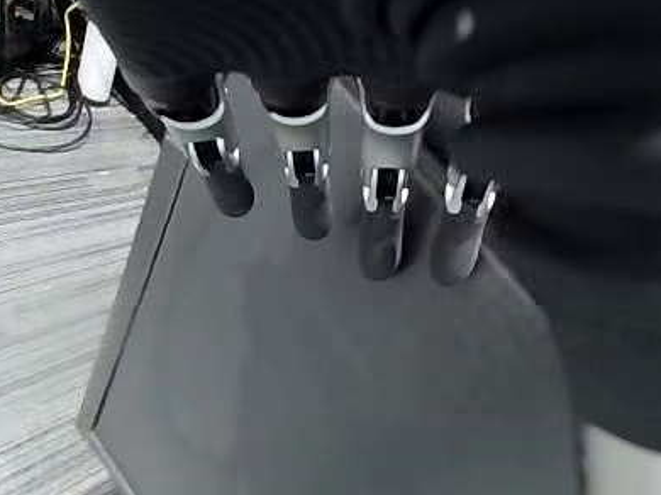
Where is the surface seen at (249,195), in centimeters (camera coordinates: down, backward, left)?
(-1.5, -16.3, 2.4)

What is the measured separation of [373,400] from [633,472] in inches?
5.91

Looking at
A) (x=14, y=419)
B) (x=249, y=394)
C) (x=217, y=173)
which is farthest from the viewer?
(x=14, y=419)

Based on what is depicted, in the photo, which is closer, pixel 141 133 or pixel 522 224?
pixel 522 224

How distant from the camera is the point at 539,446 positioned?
0.171 metres

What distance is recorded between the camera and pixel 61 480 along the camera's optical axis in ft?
1.920

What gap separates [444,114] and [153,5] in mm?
99

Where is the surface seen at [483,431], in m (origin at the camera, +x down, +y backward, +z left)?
(0.067, -0.184, -0.056)

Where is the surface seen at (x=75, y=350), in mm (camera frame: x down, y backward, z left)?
(135, -698, 329)

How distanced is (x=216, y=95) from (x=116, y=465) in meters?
0.379

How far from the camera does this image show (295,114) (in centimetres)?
13.3

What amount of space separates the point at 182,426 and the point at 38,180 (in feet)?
2.185

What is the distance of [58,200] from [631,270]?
90.4 centimetres

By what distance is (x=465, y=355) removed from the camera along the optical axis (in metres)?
0.181

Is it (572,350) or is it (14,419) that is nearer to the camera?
(572,350)

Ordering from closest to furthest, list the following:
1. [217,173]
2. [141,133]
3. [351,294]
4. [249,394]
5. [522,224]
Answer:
[522,224] → [217,173] → [351,294] → [249,394] → [141,133]

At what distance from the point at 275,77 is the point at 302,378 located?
18.2 centimetres

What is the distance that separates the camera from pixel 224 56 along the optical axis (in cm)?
8.3

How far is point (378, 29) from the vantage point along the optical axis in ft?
0.233

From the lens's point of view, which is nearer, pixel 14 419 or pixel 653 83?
pixel 653 83

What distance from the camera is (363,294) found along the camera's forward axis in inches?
8.08

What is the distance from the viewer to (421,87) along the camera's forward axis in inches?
3.98

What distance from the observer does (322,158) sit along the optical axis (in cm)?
15.5
